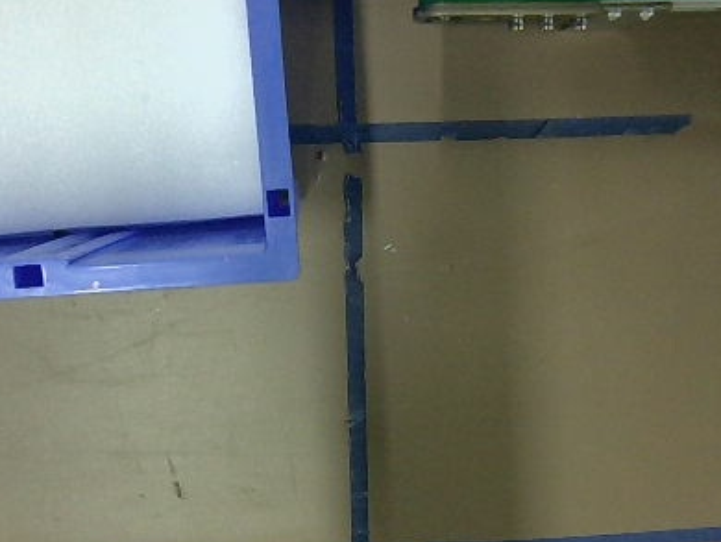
The white foam slab at (69, 47): how much farther than the spot at (37, 254)?
A. 0.07 metres B. 0.15 metres
Answer:
A
Could you figure out which of the spot at (10, 74) and the spot at (684, 472) is farther away?
A. the spot at (10, 74) B. the spot at (684, 472)
Answer:
B
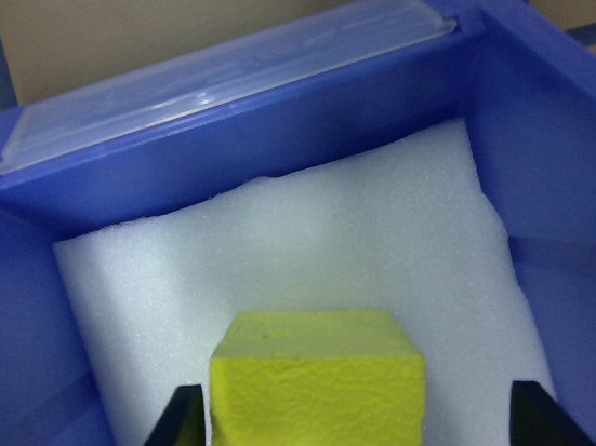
The spot at (467, 163): how much farther than the yellow block at (316, 388)?
A. 0.03 metres B. 0.06 metres
Answer:
B
Could you figure out which of the spot at (383, 395) and the spot at (491, 338) is farther away?
A. the spot at (383, 395) B. the spot at (491, 338)
Answer:
B
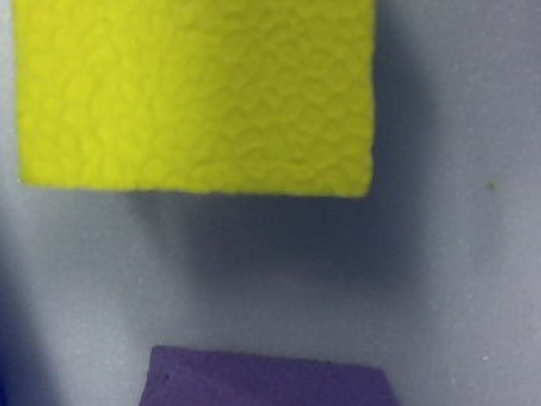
Could you figure out which of the spot at (428, 89) and the yellow block at (199, 6) is farther away?
A. the spot at (428, 89) B. the yellow block at (199, 6)
Answer:
A
